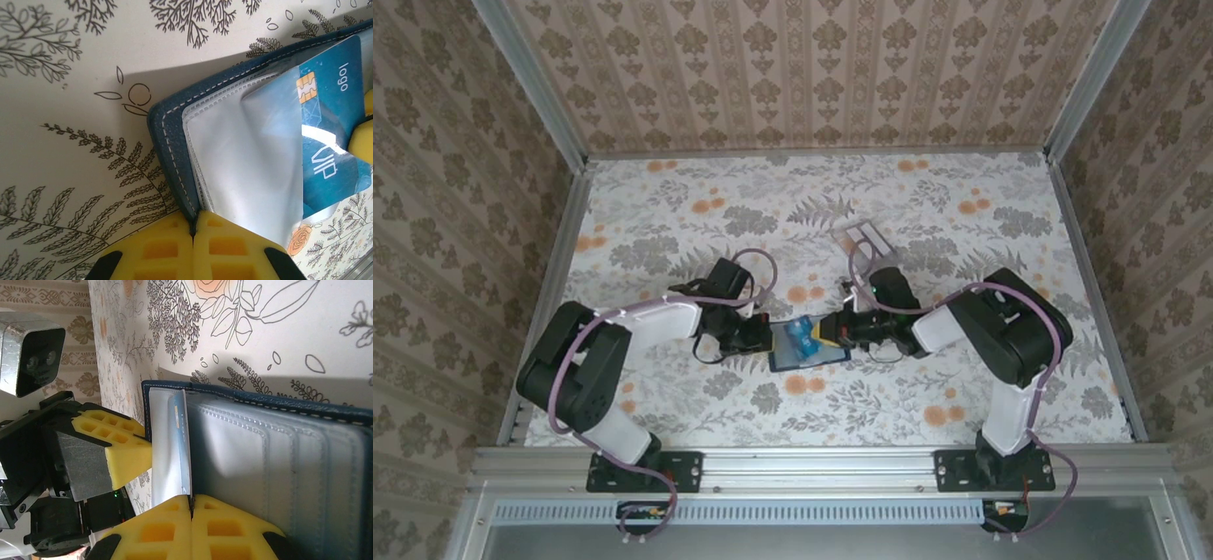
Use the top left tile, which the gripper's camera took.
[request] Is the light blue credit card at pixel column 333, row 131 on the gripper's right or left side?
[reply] right
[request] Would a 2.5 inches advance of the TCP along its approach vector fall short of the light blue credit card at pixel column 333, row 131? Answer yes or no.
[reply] no
